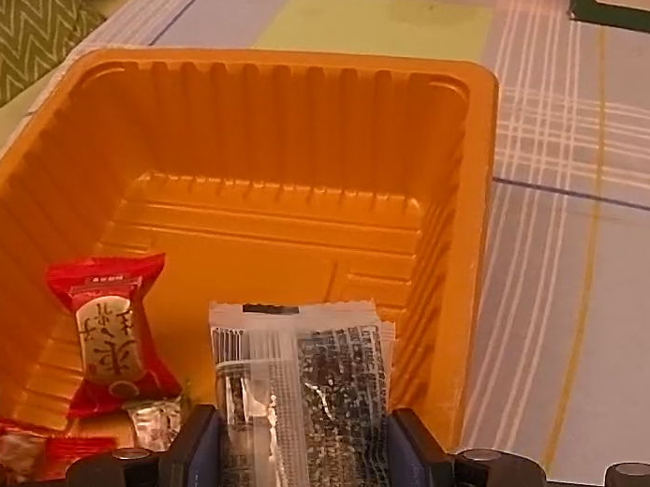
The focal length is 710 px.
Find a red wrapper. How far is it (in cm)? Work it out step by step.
Position in the image: (99, 290)
Endpoints: (104, 258), (126, 403)
Apparent size = sqrt((126 - 104)^2 + (403 - 258)^2) = 147 px
Actual size ≈ 5.9 cm
Depth = focal length * actual size / apparent size = 710 * 5.9 / 147 = 28.5 cm
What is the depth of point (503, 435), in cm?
25.5
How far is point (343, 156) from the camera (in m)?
0.34
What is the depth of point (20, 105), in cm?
106.7
